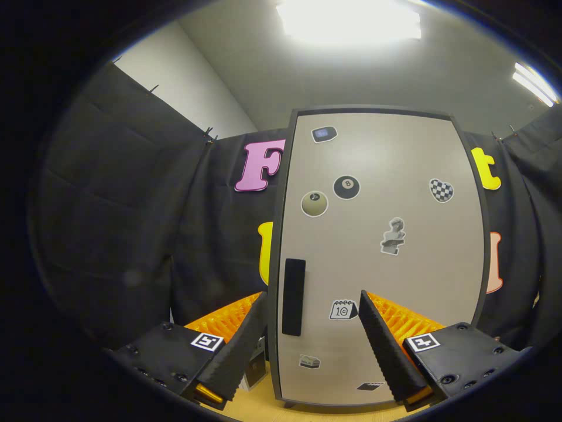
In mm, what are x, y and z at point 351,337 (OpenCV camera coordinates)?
(97, 226, 219)

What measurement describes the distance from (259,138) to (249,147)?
8.7 centimetres

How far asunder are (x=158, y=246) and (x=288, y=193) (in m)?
0.78

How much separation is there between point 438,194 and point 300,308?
0.31m

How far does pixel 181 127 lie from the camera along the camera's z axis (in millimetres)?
955

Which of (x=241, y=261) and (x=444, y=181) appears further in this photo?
(x=241, y=261)

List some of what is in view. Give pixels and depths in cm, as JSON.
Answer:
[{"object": "shoe cabinet door", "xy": [408, 205], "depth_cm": 25.0}]

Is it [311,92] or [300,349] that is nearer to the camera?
[300,349]

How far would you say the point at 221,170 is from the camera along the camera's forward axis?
1.01 m

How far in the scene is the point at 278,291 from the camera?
0.913 feet

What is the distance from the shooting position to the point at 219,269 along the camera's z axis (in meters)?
0.80

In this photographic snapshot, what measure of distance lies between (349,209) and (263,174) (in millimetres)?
644

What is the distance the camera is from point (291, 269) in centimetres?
28.2

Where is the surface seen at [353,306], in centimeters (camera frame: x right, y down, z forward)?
(10.1, 16.3, 23.7)

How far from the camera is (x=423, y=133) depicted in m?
0.27

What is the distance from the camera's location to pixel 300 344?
0.796ft

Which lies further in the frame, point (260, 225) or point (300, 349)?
point (260, 225)

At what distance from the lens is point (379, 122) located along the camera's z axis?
310mm
